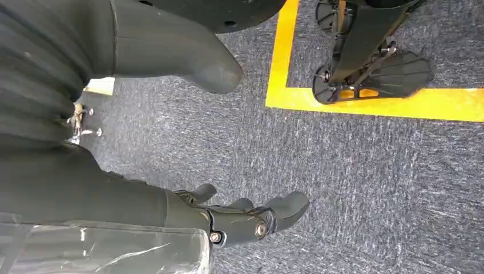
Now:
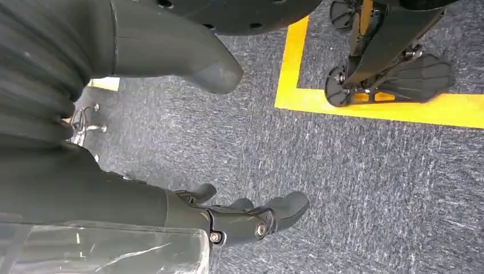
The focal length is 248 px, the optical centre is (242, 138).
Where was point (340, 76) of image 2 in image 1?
[325, 74]
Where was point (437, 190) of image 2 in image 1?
[420, 181]
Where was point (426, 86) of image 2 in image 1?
[407, 82]
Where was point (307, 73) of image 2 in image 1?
[296, 73]
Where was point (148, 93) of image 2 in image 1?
[142, 96]
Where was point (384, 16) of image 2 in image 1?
[356, 14]
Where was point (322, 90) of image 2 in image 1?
[310, 88]
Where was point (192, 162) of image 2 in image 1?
[186, 163]
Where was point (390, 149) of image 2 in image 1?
[375, 144]
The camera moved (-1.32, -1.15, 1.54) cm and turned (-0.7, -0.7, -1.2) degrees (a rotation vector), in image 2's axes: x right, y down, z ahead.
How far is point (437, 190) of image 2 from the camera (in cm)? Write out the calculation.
Match in image 1: (420, 181)
Lens distortion: small
Without the rotation = (420, 181) rotated by (0.7, 0.7, 1.2) degrees = (423, 182)
Parallax in x = 423 - 437 = -14 px
Pixels from centre = 423 - 242 = 181 px
Depth = (focal length * move right - pixels from centre * move ahead) / parallax = (248 * (-1.32) - 181 * 1.54) / (-14) = (-327.36 - 278.74) / (-14) = -606.1 / (-14) = 43.3 cm
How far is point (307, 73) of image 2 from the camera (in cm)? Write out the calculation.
Match in image 1: (296, 73)
Lens distortion: small
Without the rotation = (296, 73) rotated by (0.7, 0.7, 1.2) degrees = (301, 71)
Parallax in x = 301 - 307 = -6 px, too small to triangulate
Estimated depth ~ 60.6 cm
